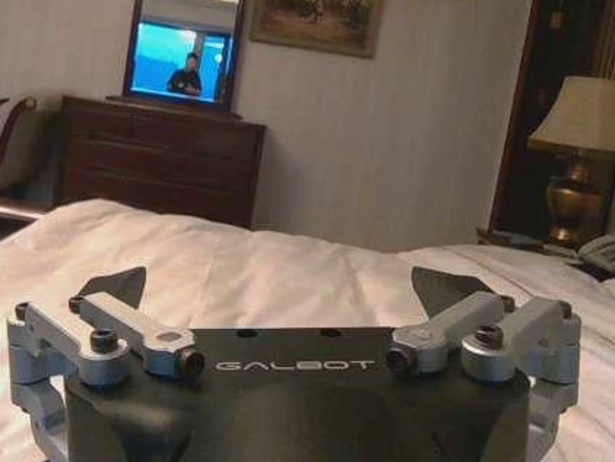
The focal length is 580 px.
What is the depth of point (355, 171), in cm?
369.0
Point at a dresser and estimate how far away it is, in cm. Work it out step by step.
Position in the image: (148, 157)
Edge pixels: (61, 149), (257, 172)
Size in the image = sqrt((257 - 61)^2 + (172 - 149)^2) = 197 px
True size ≈ 109.4 cm
Distance = focal length * true size / size in the image = 580 * 109.4 / 197 = 322.1 cm
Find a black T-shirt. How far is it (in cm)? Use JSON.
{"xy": [183, 79], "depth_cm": 362.0}
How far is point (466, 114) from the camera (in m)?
3.663
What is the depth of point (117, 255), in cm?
132.8
